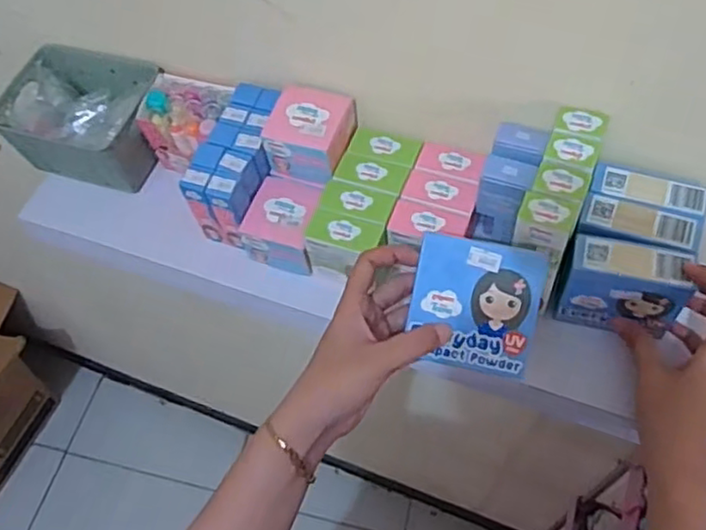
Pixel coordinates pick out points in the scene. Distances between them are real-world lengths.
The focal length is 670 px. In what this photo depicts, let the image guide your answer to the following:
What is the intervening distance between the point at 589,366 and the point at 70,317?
122.1 cm

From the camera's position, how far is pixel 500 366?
449 mm

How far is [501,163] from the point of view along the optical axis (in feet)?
1.665

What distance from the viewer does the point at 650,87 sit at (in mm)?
530

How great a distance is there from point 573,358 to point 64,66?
1.833 ft

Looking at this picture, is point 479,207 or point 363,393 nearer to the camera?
point 363,393

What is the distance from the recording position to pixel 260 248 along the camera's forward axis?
569 millimetres

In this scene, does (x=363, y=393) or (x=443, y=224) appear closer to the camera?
(x=363, y=393)

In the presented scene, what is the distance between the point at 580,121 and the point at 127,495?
1.406 meters

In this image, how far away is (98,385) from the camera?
5.092 ft

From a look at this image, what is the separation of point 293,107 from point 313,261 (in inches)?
5.13

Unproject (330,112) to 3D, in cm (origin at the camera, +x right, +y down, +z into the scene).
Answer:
(-1.9, -12.7, 55.7)

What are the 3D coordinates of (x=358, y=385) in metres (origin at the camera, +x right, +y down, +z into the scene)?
(0.003, 0.081, 0.449)

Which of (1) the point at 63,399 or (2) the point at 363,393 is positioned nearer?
(2) the point at 363,393

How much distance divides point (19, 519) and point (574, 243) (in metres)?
1.359

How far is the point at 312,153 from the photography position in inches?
21.49

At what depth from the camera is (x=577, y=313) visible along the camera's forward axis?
527mm

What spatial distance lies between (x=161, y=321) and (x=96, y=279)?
0.187m

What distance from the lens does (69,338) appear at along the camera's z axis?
1.475 m

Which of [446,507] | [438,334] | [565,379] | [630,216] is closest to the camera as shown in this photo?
[438,334]

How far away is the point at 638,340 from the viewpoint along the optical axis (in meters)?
0.488

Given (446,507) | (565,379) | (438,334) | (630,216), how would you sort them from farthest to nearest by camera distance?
(446,507) → (565,379) → (630,216) → (438,334)

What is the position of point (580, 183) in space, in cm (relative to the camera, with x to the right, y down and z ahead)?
(15.5, -5.5, 45.7)
